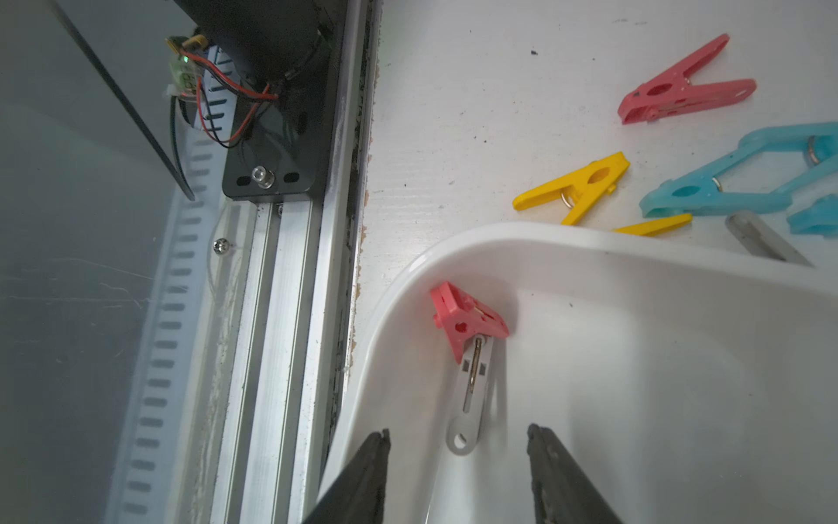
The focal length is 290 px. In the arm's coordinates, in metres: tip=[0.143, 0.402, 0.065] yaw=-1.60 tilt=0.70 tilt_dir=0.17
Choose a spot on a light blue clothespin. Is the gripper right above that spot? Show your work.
Light blue clothespin: pixel (694, 193)
Spot straight below the gripper: (457, 410)
Gap right in the image ≈ 0.109 m
Gap up in the image ≈ 0.092 m
Image right, in the arm's axes = (cos(yaw), sin(yaw)) = (cos(-1.60), sin(-1.60)) = (-0.029, -1.000)
Image up, in the arm's axes = (-sin(yaw), cos(yaw)) = (1.000, -0.029)
Move = gap right × image right + gap up × image up = 0.109 × (-0.029, -1.000) + 0.092 × (1.000, -0.029) = (0.089, -0.112) m
New position = tip + move = (0.143, 0.402) + (0.089, -0.112) = (0.232, 0.290) m
Length of the move = √(0.089² + (-0.112)²) = 0.143 m
Lined up (within 0.02 m)? 0.143 ≥ 0.02, so no
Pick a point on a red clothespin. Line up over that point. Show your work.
Red clothespin: pixel (667, 95)
Spot straight below the gripper: (457, 410)
Gap right in the image ≈ 0.105 m
Gap up in the image ≈ 0.140 m
Image right, in the arm's axes = (cos(yaw), sin(yaw)) = (cos(-1.60), sin(-1.60)) = (-0.029, -1.000)
Image up, in the arm's axes = (-sin(yaw), cos(yaw)) = (1.000, -0.029)
Move = gap right × image right + gap up × image up = 0.105 × (-0.029, -1.000) + 0.140 × (1.000, -0.029) = (0.137, -0.109) m
New position = tip + move = (0.143, 0.402) + (0.137, -0.109) = (0.280, 0.293) m
Length of the move = √(0.137² + (-0.109)²) = 0.175 m
Lined up before the move (within 0.02 m)? 0.175 ≥ 0.02, so no
